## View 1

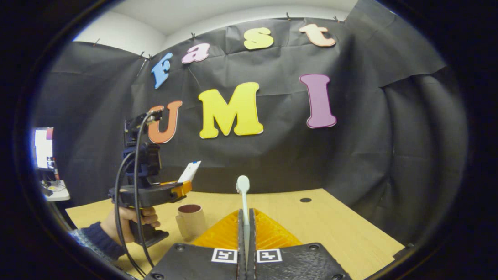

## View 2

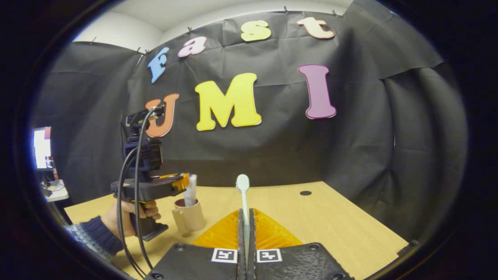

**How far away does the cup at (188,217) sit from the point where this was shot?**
The cup at (188,217) sits about 12.1 in away.

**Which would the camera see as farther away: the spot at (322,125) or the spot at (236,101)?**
The spot at (236,101), it's more distant.

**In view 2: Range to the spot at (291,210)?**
Looks like 16.9 in.

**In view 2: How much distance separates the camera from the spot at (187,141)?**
Maybe 31.1 in.

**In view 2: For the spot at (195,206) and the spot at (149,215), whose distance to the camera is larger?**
That would be the spot at (195,206).

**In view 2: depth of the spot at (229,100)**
28.9 in, roughly.

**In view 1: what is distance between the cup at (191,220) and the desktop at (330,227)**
Best guess: 15.7 in.

